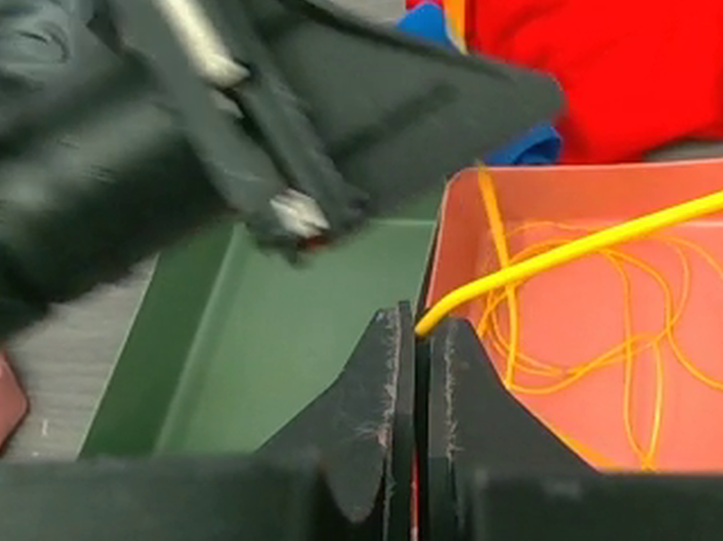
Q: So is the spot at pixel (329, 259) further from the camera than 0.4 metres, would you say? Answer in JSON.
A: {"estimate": true}
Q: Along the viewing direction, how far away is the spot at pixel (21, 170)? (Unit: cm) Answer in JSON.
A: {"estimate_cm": 23}
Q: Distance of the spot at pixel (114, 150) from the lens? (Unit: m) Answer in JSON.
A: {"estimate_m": 0.23}
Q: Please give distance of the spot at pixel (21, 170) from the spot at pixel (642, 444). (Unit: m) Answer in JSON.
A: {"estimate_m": 0.33}
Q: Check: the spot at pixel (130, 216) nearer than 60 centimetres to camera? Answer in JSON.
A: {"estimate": true}
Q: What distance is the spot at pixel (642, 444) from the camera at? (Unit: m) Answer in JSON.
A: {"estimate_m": 0.43}
